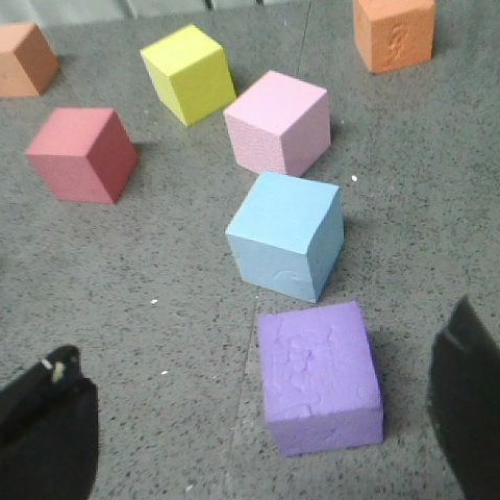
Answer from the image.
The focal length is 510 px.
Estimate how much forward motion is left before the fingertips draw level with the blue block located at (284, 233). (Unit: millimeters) approx. 210 millimeters
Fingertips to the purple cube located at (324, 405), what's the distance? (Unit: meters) approx. 0.152 meters
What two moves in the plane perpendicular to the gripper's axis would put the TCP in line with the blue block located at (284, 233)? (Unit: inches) right 0.8 inches, then down 1.6 inches
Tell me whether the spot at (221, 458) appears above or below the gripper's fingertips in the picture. below
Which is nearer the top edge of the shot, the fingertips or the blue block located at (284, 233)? the blue block located at (284, 233)
